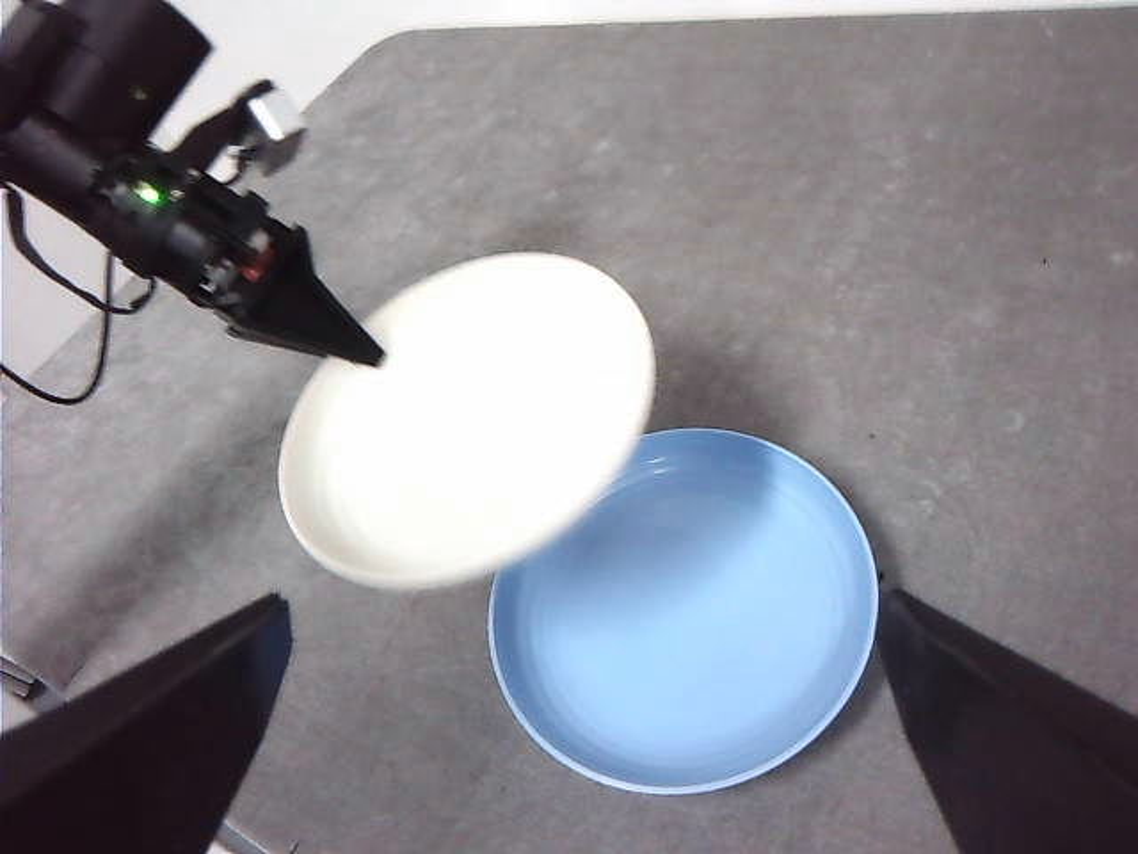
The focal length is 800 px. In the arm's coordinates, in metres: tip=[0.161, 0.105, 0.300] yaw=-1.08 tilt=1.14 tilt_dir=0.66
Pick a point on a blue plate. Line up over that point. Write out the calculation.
Blue plate: at (685, 614)
Spot straight below the gripper: below the picture
Error right in the picture ≈ -0.037 m
Error up in the picture ≈ 0.149 m
Picture right, in the arm's axes = (cos(yaw), sin(yaw)) = (cos(-1.08), sin(-1.08)) = (0.471, -0.882)
Picture up, in the arm's axes = (-sin(yaw), cos(yaw)) = (0.882, 0.471)
Move = error right × picture right + error up × picture up = -0.037 × (0.471, -0.882) + 0.149 × (0.882, 0.471) = (0.114, 0.103) m
Goal = tip + move = (0.161, 0.105) + (0.114, 0.103) = (0.275, 0.208) m
Distance to move = √(0.114² + 0.103²) = 0.154 m
Lined up to begin with (within 0.02 m)? 0.154 ≥ 0.02, so no
